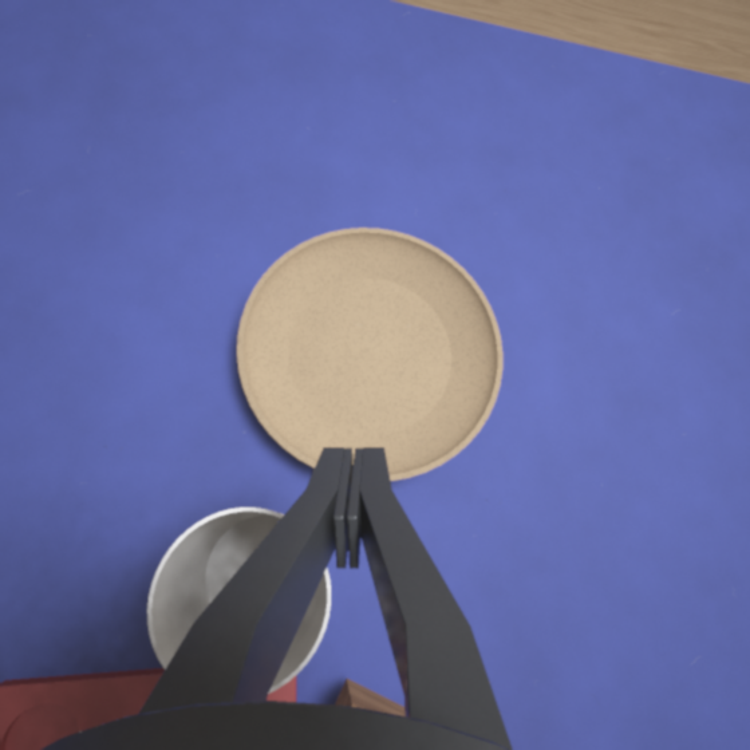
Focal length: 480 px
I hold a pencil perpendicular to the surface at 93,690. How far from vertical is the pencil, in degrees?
about 0 deg

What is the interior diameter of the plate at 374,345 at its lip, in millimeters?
about 134 mm

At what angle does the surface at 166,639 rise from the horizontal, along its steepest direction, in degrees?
about 89 deg

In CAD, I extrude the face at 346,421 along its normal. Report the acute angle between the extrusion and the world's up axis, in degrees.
about 0 deg

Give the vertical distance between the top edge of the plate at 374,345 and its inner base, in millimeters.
about 13 mm

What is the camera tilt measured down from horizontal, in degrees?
about 73 deg

